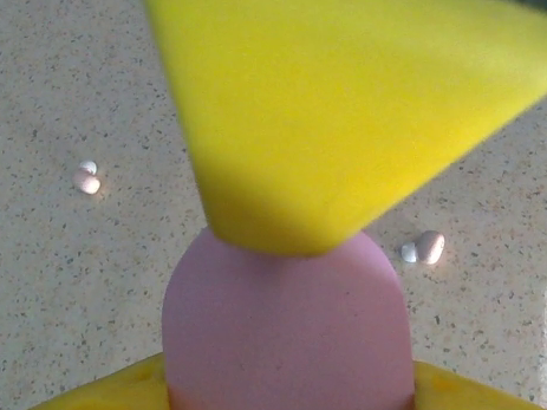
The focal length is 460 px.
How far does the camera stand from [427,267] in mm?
281

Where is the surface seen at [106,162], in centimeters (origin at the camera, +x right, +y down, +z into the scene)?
(-12.5, -3.2, 35.0)

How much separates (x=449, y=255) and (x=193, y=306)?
244 mm

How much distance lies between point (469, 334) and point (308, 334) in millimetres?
227

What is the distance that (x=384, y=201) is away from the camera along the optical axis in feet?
0.157

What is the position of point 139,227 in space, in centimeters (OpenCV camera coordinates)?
(-9.2, 1.6, 32.2)

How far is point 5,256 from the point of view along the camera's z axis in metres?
0.326

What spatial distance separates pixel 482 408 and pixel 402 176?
0.144 feet

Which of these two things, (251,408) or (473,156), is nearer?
(251,408)

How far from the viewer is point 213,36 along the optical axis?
0.034 meters

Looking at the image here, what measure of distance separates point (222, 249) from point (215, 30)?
0.044 meters

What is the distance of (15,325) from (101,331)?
60mm

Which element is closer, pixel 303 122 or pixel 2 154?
pixel 303 122

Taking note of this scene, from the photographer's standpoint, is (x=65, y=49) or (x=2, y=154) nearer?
(x=2, y=154)

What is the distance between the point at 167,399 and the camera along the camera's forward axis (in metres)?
0.070

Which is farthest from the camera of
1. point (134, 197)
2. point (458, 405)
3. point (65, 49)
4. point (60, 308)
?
point (65, 49)

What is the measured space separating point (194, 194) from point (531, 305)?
0.227m

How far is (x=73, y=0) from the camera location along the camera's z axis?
43.5 cm

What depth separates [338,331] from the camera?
0.069 metres

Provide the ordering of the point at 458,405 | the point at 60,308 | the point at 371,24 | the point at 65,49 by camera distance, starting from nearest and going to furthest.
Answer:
the point at 371,24 → the point at 458,405 → the point at 60,308 → the point at 65,49

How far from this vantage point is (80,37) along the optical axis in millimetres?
412

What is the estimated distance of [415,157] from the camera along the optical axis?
0.135 feet

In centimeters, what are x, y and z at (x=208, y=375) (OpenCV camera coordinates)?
(-1.0, 2.6, 7.0)
